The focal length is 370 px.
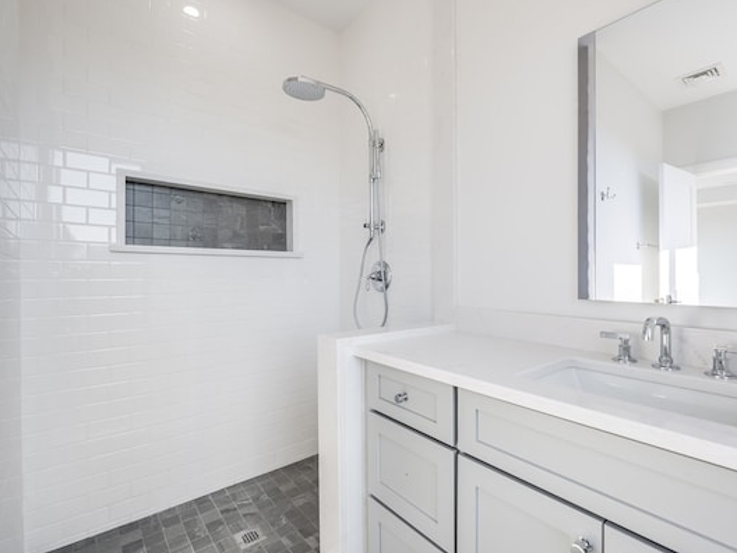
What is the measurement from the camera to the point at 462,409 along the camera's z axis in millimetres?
1031

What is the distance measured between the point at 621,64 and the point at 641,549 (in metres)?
1.39

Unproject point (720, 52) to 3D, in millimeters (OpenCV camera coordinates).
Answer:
(1008, -640, 1012)

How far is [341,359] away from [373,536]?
2.06ft

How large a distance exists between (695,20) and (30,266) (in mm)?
2549

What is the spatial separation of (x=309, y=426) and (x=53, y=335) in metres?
1.42

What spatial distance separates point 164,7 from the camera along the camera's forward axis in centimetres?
193

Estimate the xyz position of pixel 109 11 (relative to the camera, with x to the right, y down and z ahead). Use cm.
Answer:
(-122, -125, 179)

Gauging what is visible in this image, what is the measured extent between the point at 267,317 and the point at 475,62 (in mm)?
1755

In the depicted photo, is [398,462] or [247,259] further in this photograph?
[247,259]

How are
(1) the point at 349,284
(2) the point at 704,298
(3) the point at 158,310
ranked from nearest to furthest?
(2) the point at 704,298
(3) the point at 158,310
(1) the point at 349,284

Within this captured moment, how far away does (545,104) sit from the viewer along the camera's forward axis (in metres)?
1.42

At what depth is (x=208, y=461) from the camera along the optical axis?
2.08 metres

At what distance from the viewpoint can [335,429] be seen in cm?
136

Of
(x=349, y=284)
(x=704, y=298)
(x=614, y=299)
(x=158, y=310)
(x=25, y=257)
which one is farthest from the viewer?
(x=349, y=284)

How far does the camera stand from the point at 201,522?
1831 mm

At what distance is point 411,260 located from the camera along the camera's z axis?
2041mm

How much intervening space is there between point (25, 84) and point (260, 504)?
2177 millimetres

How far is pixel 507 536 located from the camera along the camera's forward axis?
3.01ft

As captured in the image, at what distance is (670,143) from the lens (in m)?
1.11

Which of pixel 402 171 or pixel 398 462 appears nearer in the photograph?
pixel 398 462

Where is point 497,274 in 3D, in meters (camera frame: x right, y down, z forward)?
(0.57, -0.01, 1.61)

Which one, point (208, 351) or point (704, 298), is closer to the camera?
point (704, 298)
